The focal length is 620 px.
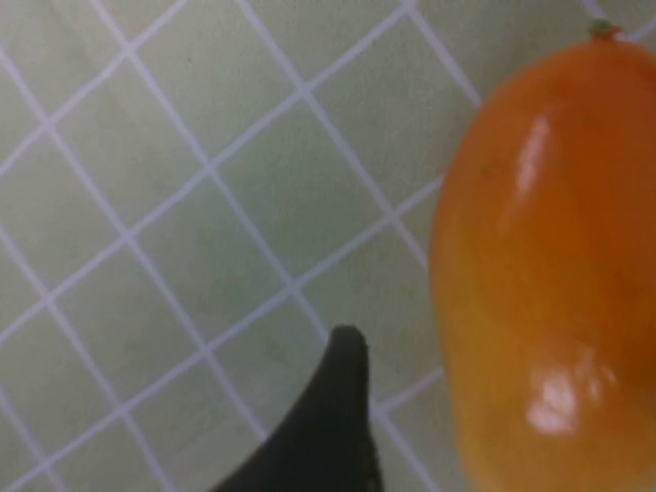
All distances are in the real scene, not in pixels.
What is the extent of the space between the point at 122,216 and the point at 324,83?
89 millimetres

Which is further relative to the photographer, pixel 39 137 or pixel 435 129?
pixel 39 137

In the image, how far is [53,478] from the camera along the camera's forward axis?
0.814ft

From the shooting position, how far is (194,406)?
0.762ft

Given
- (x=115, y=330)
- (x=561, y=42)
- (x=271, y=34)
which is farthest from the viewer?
(x=115, y=330)

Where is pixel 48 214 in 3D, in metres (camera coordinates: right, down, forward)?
(-0.105, -0.017, 0.238)

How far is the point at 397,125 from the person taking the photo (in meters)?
0.21

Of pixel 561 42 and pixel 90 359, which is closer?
pixel 561 42

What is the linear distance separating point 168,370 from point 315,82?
118 millimetres

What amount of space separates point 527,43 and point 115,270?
0.16 meters

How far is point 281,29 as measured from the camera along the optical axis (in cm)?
21.6

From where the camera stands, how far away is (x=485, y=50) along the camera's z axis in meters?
0.20

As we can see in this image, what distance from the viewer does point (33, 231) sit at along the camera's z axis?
0.788 feet

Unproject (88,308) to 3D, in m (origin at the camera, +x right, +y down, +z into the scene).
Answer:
(-0.090, 0.019, 0.238)

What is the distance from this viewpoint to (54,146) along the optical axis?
235 millimetres

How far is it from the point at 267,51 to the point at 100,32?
62mm

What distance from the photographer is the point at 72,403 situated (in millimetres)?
243

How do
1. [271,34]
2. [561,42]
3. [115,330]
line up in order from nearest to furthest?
[561,42]
[271,34]
[115,330]

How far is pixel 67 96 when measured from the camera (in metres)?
0.23

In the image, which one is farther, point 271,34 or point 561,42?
point 271,34

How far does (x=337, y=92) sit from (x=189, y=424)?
13.3 centimetres

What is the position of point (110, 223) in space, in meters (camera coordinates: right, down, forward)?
(-0.080, -0.013, 0.232)

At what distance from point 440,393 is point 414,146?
84 mm
